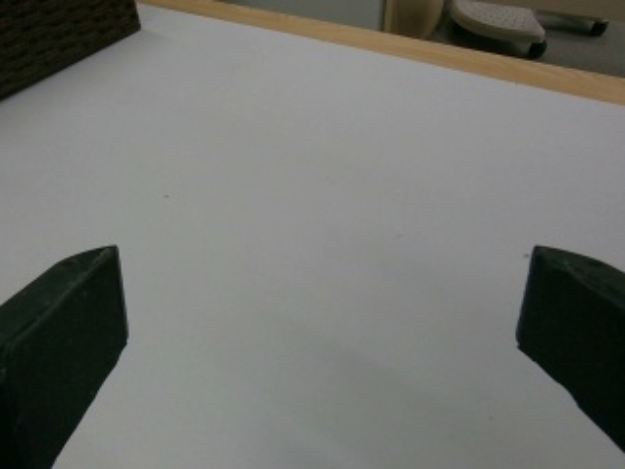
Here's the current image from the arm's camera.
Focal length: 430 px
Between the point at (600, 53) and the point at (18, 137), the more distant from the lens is the point at (600, 53).
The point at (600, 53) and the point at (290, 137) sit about 1752 millimeters from each other.
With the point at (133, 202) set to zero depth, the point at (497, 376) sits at -88 millimeters.
